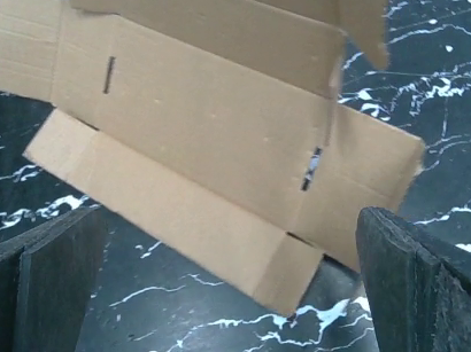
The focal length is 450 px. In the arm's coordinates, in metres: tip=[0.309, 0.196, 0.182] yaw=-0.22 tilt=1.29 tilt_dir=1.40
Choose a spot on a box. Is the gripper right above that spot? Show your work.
Box: pixel (187, 63)
Spot straight below the gripper: (273, 285)
Error right in the picture ≈ -0.044 m
Error up in the picture ≈ 0.129 m
Picture right, in the arm's axes = (cos(yaw), sin(yaw)) = (cos(-0.22), sin(-0.22)) = (0.976, -0.218)
Picture up, in the arm's axes = (-sin(yaw), cos(yaw)) = (0.218, 0.976)
Move = error right * picture right + error up * picture up = -0.044 * (0.976, -0.218) + 0.129 * (0.218, 0.976) = (-0.015, 0.135) m
Goal = tip + move = (0.309, 0.196) + (-0.015, 0.135) = (0.294, 0.331) m
Length of the move = sqrt((-0.015)^2 + 0.135^2) = 0.136 m
Lined up (within 0.02 m)? 0.136 >= 0.02, so no
